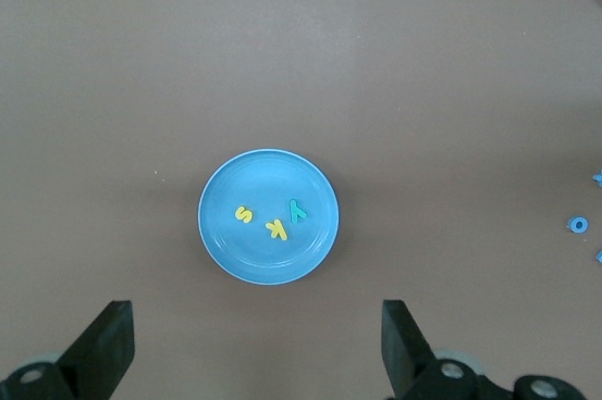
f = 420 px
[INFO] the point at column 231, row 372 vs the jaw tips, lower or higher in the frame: lower
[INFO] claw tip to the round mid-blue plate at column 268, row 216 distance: 450 mm
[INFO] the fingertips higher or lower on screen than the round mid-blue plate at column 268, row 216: lower
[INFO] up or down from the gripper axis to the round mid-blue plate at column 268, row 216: down
